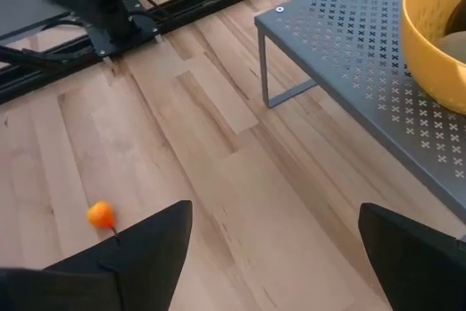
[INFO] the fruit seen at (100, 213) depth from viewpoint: 36.4 cm
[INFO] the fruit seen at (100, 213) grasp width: 3.1 cm
